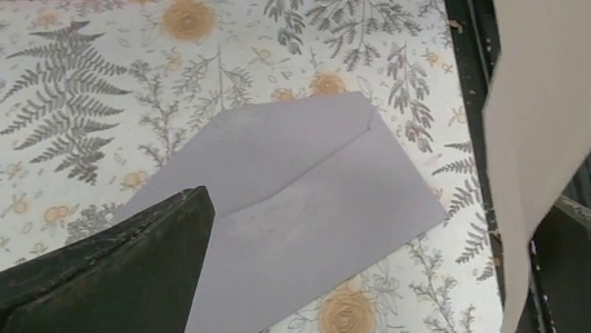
**For alignment with the grey envelope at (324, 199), is a rightward move of the end effector required?
1) No
2) Yes**
1) No

**Find the depth of the grey envelope.
1) 1799 millimetres
2) 876 millimetres
3) 427 millimetres**
3) 427 millimetres

